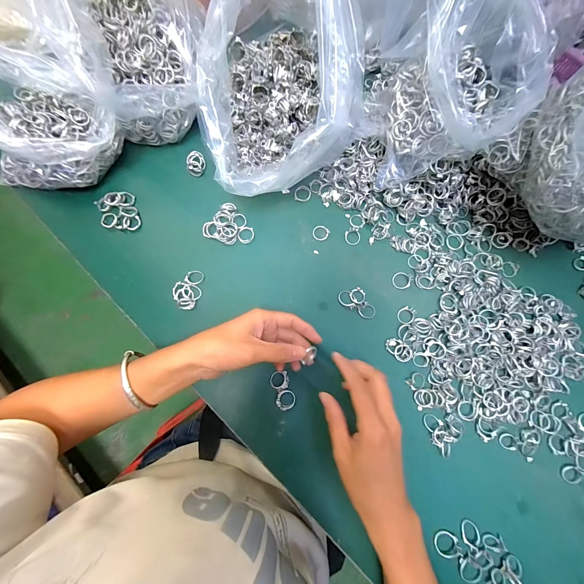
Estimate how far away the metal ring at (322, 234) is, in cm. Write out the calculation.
Opposite edges: (311, 233), (330, 233)
Real size ≈ 2.4 cm
Size in pixels = 330 - 311 = 19 px
Focal length ≈ 280 px
Distance = focal length × real size / size in pixels = 280 × 2.4 / 19 = 35.4 cm
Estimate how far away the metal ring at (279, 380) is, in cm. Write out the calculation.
Opposite edges: (277, 371), (277, 390)
Real size ≈ 2.3 cm
Size in pixels = 390 - 371 = 19 px
Distance = focal length × real size / size in pixels = 280 × 2.3 / 19 = 33.9 cm
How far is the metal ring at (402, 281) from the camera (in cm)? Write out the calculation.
Opposite edges: (391, 280), (412, 280)
Real size ≈ 2.7 cm
Size in pixels = 412 - 391 = 21 px
Distance = focal length × real size / size in pixels = 280 × 2.7 / 21 = 36.0 cm
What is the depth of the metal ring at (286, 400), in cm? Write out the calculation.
Opposite edges: (285, 389), (285, 411)
Real size ≈ 2.6 cm
Size in pixels = 411 - 389 = 22 px
Distance = focal length × real size / size in pixels = 280 × 2.6 / 22 = 33.1 cm
